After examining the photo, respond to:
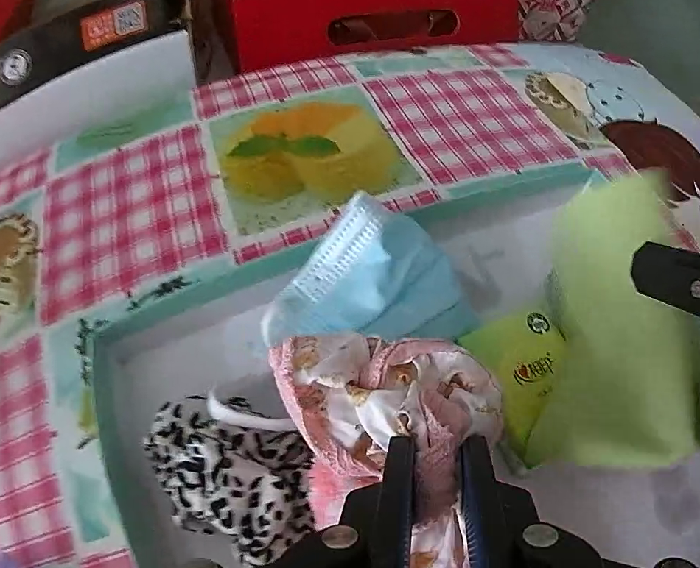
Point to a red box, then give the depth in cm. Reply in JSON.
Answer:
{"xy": [359, 14], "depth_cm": 40.5}

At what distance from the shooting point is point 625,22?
2.555 ft

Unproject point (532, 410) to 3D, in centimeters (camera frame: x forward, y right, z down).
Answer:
(16.2, 7.1, 5.0)

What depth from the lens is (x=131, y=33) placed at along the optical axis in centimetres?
31.8

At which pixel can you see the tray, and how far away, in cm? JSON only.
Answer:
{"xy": [103, 388], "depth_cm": 17.3}

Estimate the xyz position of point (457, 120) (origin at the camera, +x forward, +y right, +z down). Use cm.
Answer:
(30.6, 7.4, -12.0)

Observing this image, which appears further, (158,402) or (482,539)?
(158,402)

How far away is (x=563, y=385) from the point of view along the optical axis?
0.517ft

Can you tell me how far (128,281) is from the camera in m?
0.23

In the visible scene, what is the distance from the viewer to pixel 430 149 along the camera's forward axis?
0.29 m

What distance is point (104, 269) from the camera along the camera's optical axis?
0.765 feet

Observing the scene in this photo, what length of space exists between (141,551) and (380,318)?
0.13m

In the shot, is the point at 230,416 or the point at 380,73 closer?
the point at 230,416

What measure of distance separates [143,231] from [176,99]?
0.13 m

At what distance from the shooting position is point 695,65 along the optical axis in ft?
3.06

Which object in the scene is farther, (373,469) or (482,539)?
(373,469)

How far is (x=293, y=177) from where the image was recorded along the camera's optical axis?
268mm

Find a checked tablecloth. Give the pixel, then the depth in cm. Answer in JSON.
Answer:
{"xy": [457, 117], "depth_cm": 30.8}

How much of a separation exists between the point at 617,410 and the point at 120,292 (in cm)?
24.1

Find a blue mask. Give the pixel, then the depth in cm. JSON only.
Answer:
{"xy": [371, 277], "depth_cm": 18.4}

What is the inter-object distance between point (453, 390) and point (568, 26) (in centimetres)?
68.3
